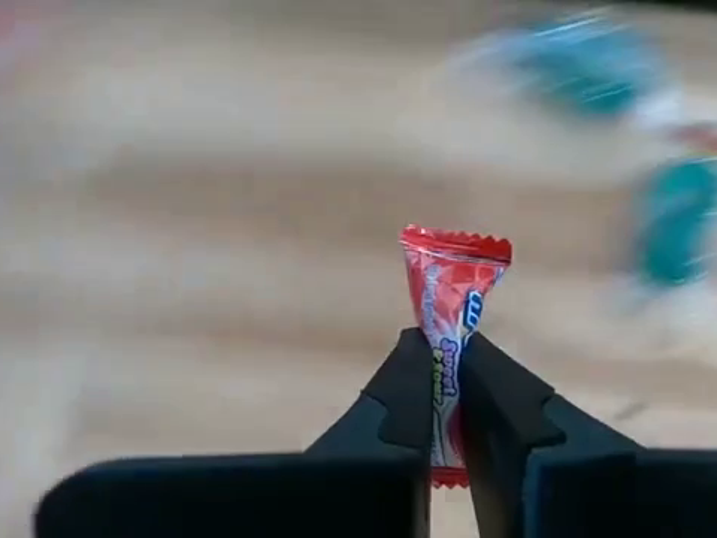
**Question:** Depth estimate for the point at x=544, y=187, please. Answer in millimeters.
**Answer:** 170 millimeters

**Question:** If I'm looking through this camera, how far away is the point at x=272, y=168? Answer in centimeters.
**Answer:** 18.2 centimeters

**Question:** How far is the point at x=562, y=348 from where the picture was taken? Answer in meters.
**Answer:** 0.172 meters

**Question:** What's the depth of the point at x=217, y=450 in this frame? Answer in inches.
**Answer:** 7.5 inches

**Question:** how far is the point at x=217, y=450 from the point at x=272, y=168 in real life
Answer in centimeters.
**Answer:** 10.8 centimeters

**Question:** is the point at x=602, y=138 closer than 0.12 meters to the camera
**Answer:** No

